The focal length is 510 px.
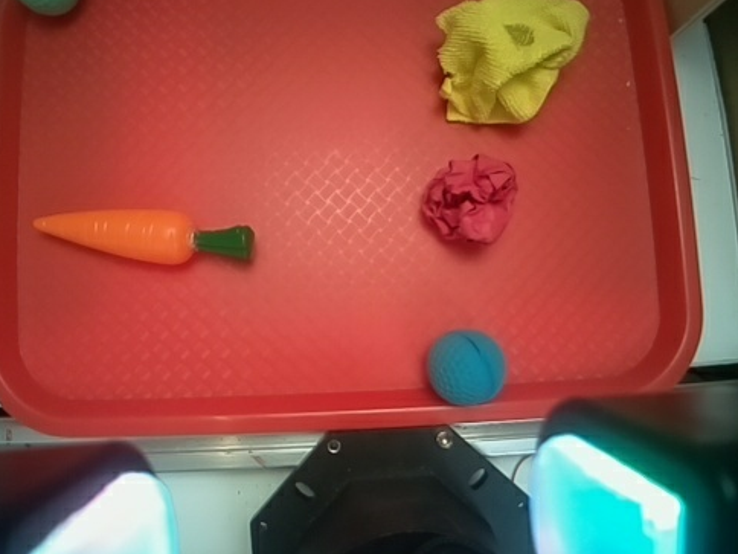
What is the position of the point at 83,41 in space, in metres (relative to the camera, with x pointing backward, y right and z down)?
(-0.288, -0.170, -0.140)

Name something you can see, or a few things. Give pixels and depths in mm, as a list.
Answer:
- tray (320, 394): 277 mm
- crumpled yellow cloth (506, 48): 268 mm
- crumpled red cloth (470, 202): 268 mm
- blue ball (467, 365): 259 mm
- carrot (137, 237): 262 mm

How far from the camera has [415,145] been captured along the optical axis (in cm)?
29.2

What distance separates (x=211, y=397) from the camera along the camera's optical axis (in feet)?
0.898

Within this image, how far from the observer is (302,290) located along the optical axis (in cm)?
28.1

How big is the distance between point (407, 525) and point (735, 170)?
0.289m

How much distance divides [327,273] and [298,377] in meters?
0.060

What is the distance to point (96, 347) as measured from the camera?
27.3 centimetres

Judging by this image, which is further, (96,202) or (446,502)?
(96,202)

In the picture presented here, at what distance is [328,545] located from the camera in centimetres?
20.7

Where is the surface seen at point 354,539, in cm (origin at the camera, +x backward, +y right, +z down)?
(-20.1, -0.6, 10.8)

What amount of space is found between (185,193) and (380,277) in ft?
0.395

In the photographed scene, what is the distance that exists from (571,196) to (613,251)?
0.133 ft

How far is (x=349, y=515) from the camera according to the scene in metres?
0.225

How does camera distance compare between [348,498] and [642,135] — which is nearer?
[348,498]

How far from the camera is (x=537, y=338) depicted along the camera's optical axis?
28.6 centimetres

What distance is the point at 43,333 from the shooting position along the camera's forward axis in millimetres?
272
